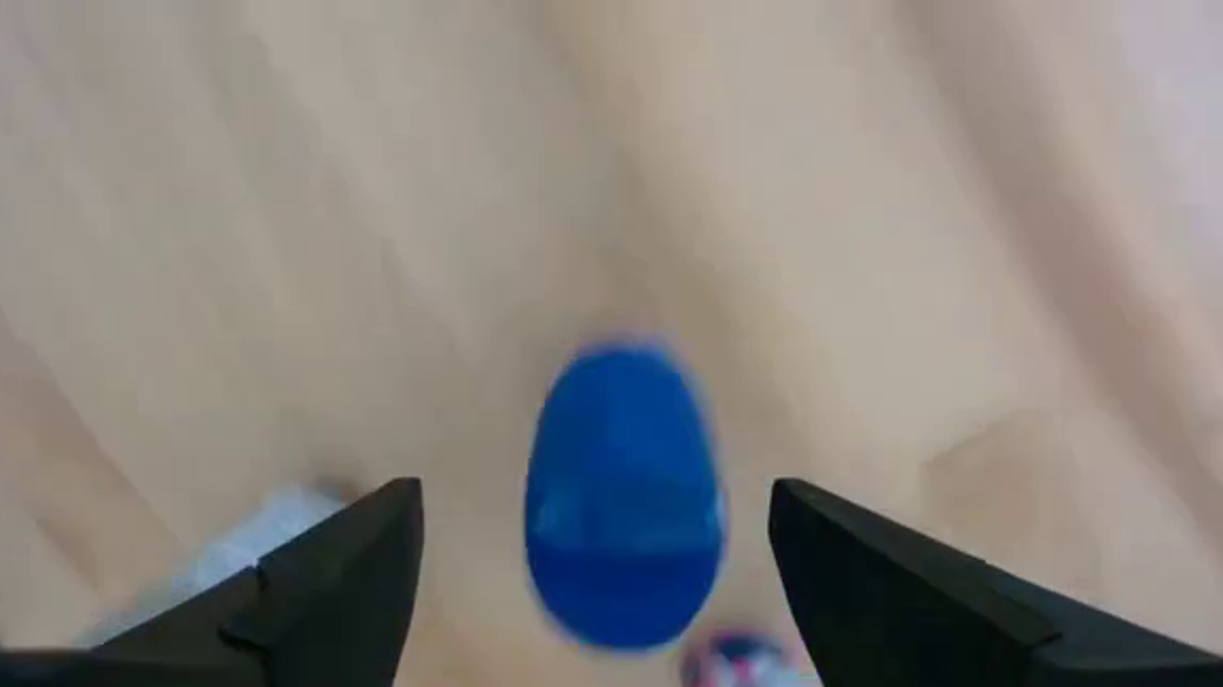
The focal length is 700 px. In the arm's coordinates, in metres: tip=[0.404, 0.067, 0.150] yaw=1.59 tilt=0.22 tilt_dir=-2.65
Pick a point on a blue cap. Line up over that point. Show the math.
Blue cap: at (624, 520)
Where the gripper would land: (609, 456)
Gap right in the picture ≈ 0.004 m
Gap up in the picture ≈ -0.012 m
Picture right, in the arm's axes = (cos(yaw), sin(yaw)) = (cos(1.59), sin(1.59)) = (-0.019, 1.000)
Picture up, in the arm's axes = (-sin(yaw), cos(yaw)) = (-1.000, -0.019)
Move = gap right × picture right + gap up × picture up = 0.004 × (-0.019, 1.000) + (-0.012) × (-1.000, -0.019) = (0.012, 0.004) m
Goal = tip + move = (0.404, 0.067) + (0.012, 0.004) = (0.416, 0.071) m
Length of the move = √(0.012² + 0.004²) = 0.013 m
Lined up already (within 0.02 m)? 0.013 < 0.02, so yes
